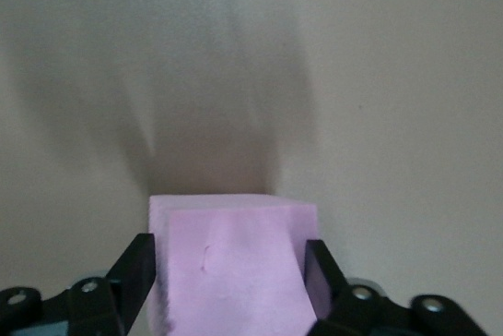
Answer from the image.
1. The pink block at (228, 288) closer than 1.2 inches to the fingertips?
yes
